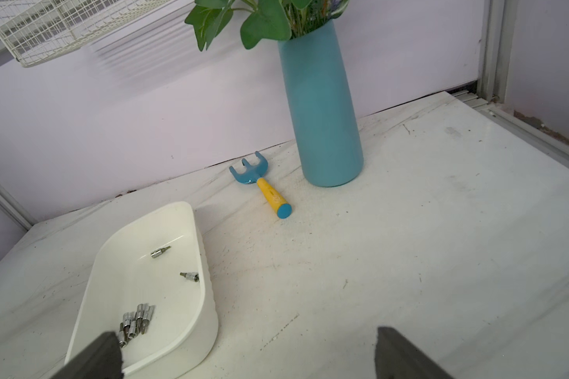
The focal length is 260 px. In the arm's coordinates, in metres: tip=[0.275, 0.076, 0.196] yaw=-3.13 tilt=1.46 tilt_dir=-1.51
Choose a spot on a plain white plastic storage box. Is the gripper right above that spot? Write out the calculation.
Plain white plastic storage box: at (133, 279)
Spot straight below the gripper: below the picture
Offset right in the picture: about -0.268 m
Offset up in the picture: about 0.238 m
Picture right, in the arm's axes = (cos(yaw), sin(yaw)) = (cos(-3.13), sin(-3.13)) = (-1.000, -0.012)
Picture up, in the arm's axes = (-sin(yaw), cos(yaw)) = (0.012, -1.000)
Move = offset right * picture right + offset up * picture up = -0.268 * (-1.000, -0.012) + 0.238 * (0.012, -1.000) = (0.271, -0.235) m
Target = tip + move = (0.275, 0.076) + (0.271, -0.235) = (0.546, -0.159) m
Length of the move = sqrt(0.271^2 + (-0.235)^2) = 0.359 m
Lined up (within 0.02 m)? 0.359 >= 0.02, so no
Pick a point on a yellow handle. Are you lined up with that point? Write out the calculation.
Yellow handle: at (282, 209)
Spot straight below the gripper: below the picture
Offset right in the picture: about -0.003 m
Offset up in the picture: about 0.274 m
Picture right, in the arm's axes = (cos(yaw), sin(yaw)) = (cos(-3.13), sin(-3.13)) = (-1.000, -0.012)
Picture up, in the arm's axes = (-sin(yaw), cos(yaw)) = (0.012, -1.000)
Move = offset right * picture right + offset up * picture up = -0.003 * (-1.000, -0.012) + 0.274 * (0.012, -1.000) = (0.006, -0.274) m
Target = tip + move = (0.275, 0.076) + (0.006, -0.274) = (0.281, -0.198) m
Length of the move = sqrt(0.006^2 + (-0.274)^2) = 0.274 m
Lined up (within 0.02 m)? 0.274 >= 0.02, so no
